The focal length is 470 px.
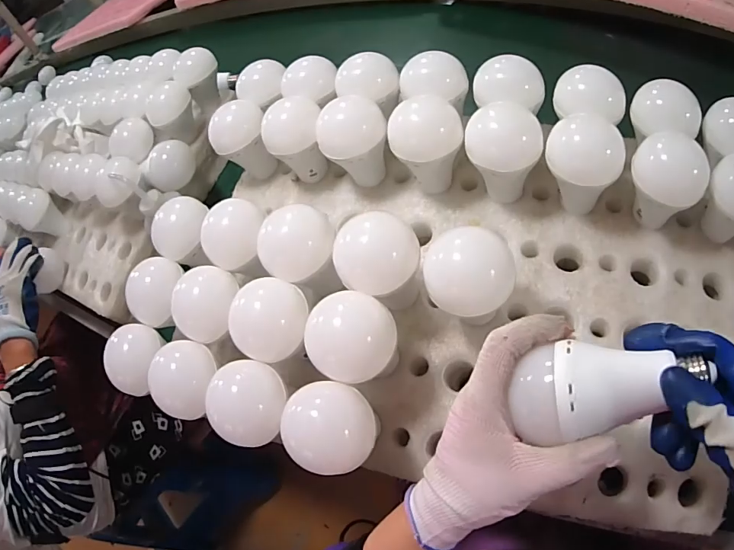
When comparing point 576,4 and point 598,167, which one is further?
point 576,4

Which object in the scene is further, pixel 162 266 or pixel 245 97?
pixel 245 97

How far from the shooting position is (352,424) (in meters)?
0.300

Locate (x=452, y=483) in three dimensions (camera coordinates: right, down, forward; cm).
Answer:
(4.4, 11.4, 23.5)

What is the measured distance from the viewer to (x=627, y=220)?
0.379m

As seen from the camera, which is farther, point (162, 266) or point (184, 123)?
point (184, 123)

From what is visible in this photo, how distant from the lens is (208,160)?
64.5 centimetres

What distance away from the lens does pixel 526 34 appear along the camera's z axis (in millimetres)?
628

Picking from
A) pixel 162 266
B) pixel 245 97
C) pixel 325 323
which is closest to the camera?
pixel 325 323

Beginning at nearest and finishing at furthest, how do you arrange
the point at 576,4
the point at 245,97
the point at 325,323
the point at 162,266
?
1. the point at 325,323
2. the point at 162,266
3. the point at 245,97
4. the point at 576,4

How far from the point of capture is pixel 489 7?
26.66 inches

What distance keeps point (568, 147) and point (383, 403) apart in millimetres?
255

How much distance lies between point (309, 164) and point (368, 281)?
201mm

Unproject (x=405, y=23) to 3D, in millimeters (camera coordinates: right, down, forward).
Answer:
(48, -439, 731)

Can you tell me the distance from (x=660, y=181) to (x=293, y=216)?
29.6cm

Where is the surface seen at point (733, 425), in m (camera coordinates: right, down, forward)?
(0.182, 0.075, 0.174)

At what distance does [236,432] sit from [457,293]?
19.2 cm

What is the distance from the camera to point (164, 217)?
1.424ft

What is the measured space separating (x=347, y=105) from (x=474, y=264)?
20.7 cm

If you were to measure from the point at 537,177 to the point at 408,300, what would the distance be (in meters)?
0.176

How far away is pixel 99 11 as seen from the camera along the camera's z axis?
46.36 inches

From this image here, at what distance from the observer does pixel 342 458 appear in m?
0.299

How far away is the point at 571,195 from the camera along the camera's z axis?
0.385m
